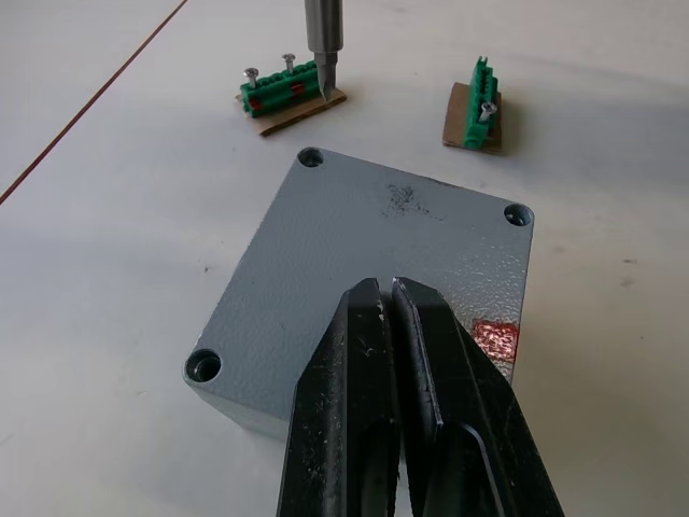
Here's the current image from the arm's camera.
shallower of pixel (411, 304) and pixel (464, 131): pixel (411, 304)
pixel (282, 194) distance to camera (millimetres): 121
farther-by pixel (52, 119) vs pixel (278, 350) (millimetres): 112
direct distance pixel (278, 350)–pixel (282, 194) (millimetres): 46
estimated depth of pixel (310, 297) (millimetres): 105
depth to pixel (506, 201) (millimetres): 122
range pixel (411, 304) to pixel (310, 297) (millimetres): 31
